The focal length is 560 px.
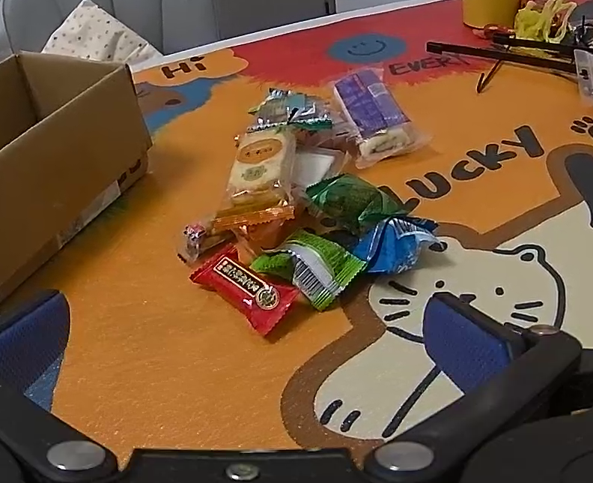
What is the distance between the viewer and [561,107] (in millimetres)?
486

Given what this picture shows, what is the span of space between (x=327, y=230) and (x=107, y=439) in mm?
191

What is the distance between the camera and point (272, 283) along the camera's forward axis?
342mm

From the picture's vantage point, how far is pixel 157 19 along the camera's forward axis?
1136mm

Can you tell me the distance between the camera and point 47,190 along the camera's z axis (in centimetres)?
36.3

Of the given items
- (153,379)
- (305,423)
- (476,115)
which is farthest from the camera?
(476,115)

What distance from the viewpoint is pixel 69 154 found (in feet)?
1.225

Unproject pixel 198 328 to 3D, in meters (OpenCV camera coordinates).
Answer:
(-0.058, 0.054, 0.334)

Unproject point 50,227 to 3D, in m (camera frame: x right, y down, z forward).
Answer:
(-0.174, -0.007, 0.372)

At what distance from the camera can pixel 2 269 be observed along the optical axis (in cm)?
33.9

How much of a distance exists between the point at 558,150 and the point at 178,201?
0.319 metres

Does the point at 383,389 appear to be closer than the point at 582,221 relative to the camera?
Yes

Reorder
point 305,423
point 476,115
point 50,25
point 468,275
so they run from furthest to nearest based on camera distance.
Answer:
point 50,25 → point 476,115 → point 468,275 → point 305,423

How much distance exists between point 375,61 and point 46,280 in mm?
417

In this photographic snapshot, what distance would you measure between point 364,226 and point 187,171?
179 mm

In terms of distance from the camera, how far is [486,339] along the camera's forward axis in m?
0.108

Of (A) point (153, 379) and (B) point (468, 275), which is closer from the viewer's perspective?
(A) point (153, 379)

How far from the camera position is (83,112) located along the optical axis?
37.6cm

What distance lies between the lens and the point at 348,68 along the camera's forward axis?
59.3 cm

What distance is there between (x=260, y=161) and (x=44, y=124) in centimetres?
15.0

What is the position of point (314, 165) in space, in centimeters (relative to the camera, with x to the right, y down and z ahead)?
(1.3, -5.6, 41.6)

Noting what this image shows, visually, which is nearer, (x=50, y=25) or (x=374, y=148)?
(x=374, y=148)

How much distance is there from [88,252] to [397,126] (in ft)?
0.853
